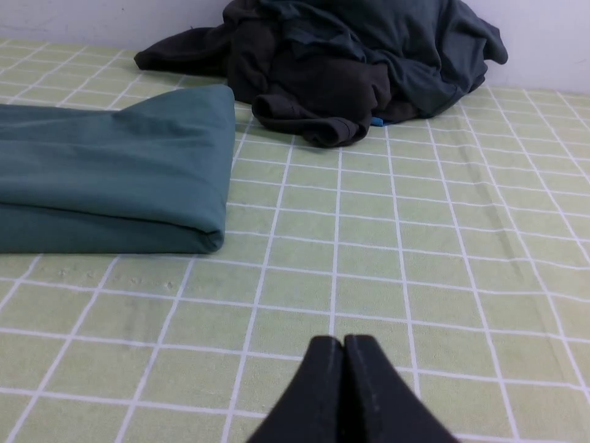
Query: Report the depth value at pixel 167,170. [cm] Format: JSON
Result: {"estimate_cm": 39.1}
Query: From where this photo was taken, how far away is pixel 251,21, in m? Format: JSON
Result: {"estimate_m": 0.581}
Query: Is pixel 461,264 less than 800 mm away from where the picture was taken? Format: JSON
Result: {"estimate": true}
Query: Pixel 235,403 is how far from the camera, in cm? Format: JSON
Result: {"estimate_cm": 27.4}
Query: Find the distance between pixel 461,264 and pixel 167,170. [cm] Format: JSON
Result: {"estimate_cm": 21.3}
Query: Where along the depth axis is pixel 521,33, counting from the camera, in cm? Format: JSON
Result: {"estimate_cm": 68.3}
